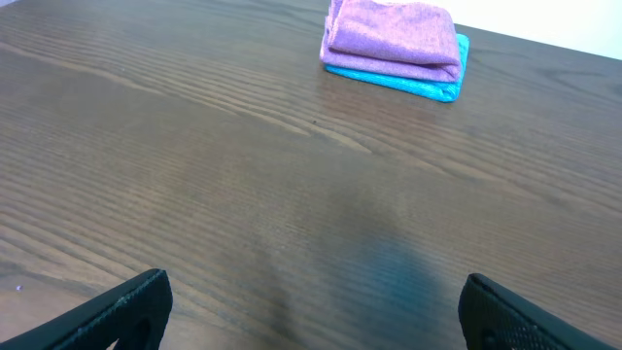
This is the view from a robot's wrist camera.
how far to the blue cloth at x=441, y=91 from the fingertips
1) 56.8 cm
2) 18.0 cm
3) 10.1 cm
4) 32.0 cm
4) 32.0 cm
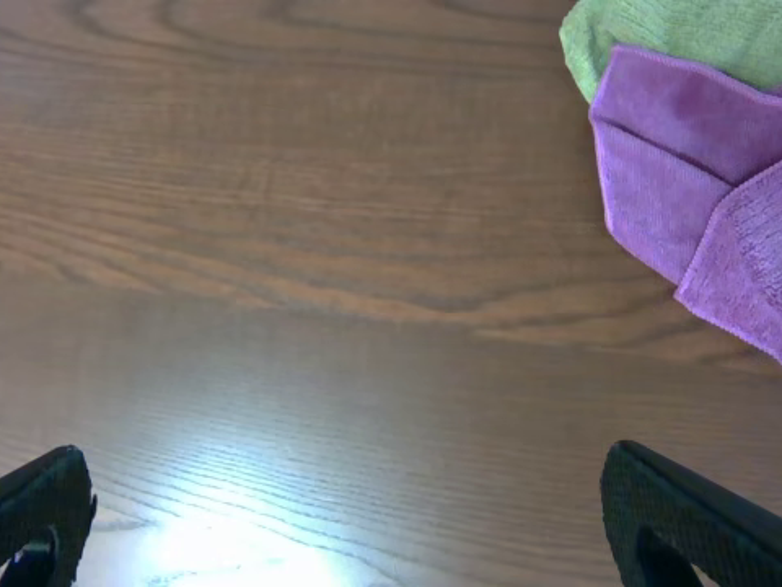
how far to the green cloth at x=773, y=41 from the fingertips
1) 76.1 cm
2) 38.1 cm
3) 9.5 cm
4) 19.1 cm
2) 38.1 cm
